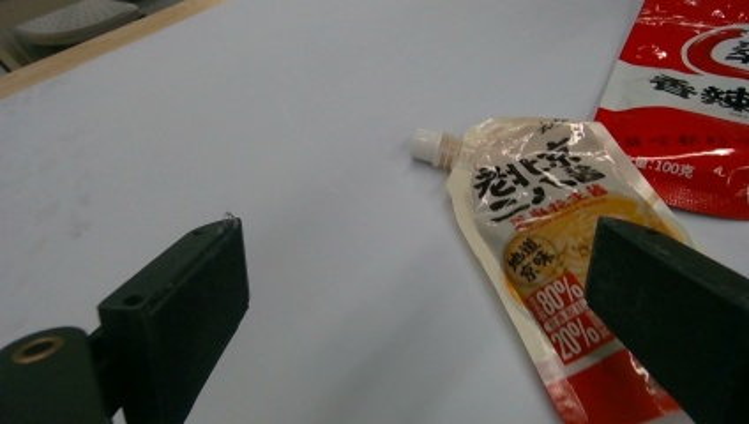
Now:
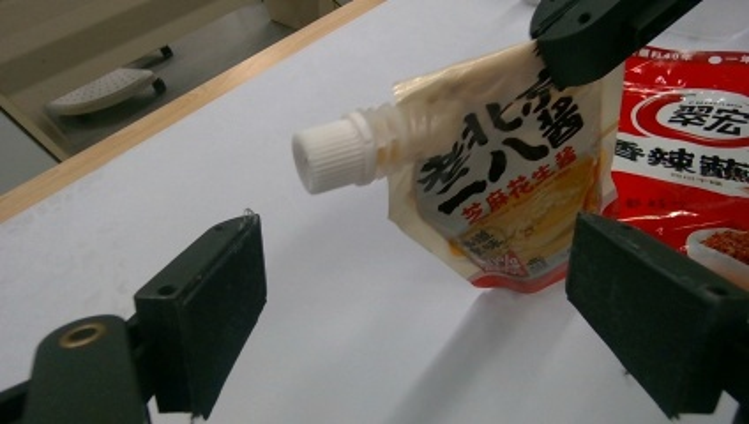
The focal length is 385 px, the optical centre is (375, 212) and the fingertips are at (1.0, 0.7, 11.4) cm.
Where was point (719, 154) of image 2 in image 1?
out of view
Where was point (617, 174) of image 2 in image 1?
[667, 109]
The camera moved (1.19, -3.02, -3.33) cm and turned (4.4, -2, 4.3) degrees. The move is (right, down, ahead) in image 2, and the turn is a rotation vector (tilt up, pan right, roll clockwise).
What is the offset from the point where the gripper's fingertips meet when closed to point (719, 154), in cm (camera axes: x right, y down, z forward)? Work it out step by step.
In image 1: out of view, so can't triangulate
Depth by eye ≈ 25.3 cm
Right of the camera ≈ 22.9 cm
Down from the camera ≈ -3.8 cm
Offset = (right, down, depth) − fingertips = (22.9, -3.8, 25.3) − (1.0, 0.7, 11.4) = (21.9, -4.5, 13.9) cm
Between the fingers? no
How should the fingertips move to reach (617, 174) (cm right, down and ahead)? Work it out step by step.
In image 1: (667, 109)
Lens distortion: small
With the camera's turn undone = (667, 109) rotated by (-4.4, 2, -4.3) degrees = (675, 116)
Shift in x = 675 − 617 = 58 px
Pixels from centre = 675 − 375 = 300 px
Depth = (focal length × move right − pixels from centre × move ahead) / shift = (385 × 1.19 − 300 × (-3.33)) / 58 = (458.15 − (-999)) / 58 = 1457.15 / 58 = 25.1 cm
Right of the camera ≈ 15.9 cm
Down from the camera ≈ -2.5 cm
Offset = (right, down, depth) − fingertips = (15.9, -2.5, 25.1) − (1.0, 0.7, 11.4) = (14.9, -3.2, 13.7) cm
Between the fingers? no
